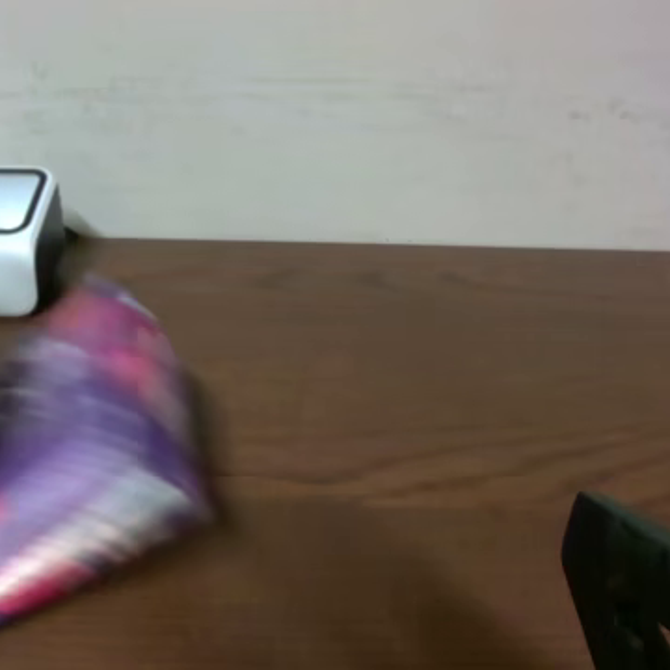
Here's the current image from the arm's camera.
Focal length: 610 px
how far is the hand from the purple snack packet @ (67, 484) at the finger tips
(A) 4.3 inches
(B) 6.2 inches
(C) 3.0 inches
B
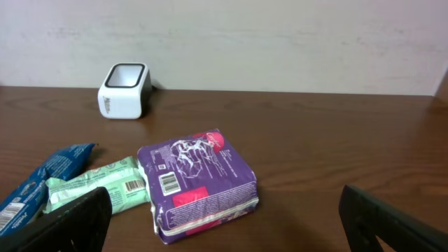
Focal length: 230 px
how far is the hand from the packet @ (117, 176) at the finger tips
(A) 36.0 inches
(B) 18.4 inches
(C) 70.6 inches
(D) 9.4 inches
D
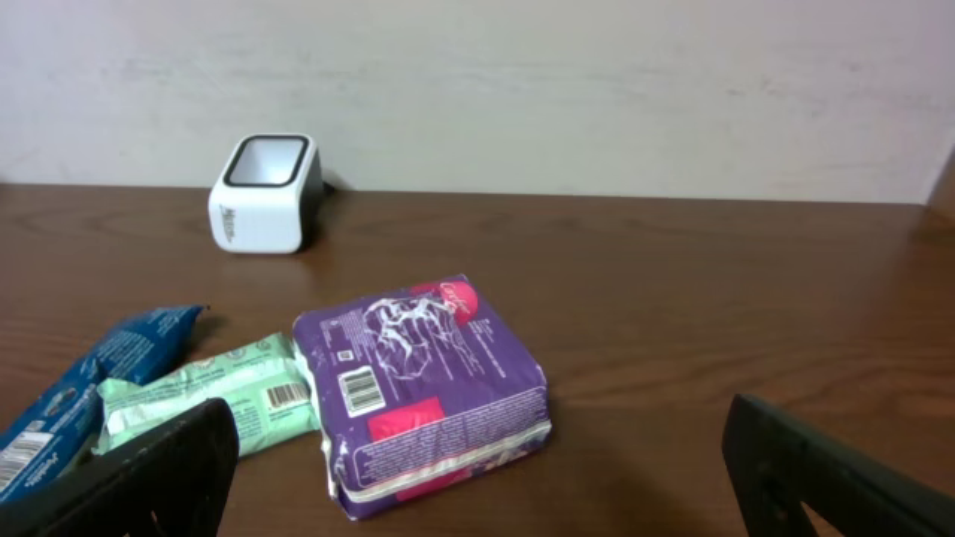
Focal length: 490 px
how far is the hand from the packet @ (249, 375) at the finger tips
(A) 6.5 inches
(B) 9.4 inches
B
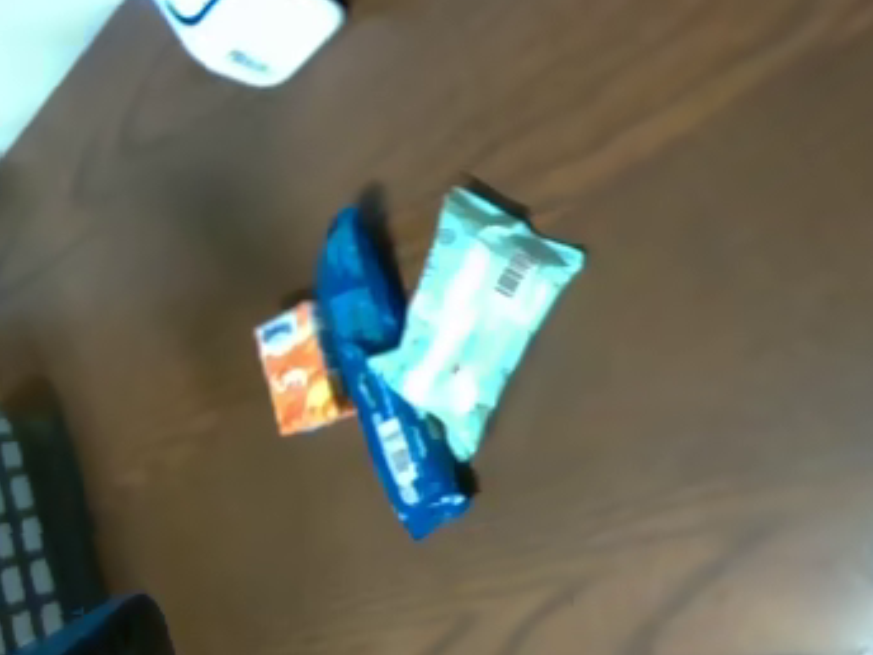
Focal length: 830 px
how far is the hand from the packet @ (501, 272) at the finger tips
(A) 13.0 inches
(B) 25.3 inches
A
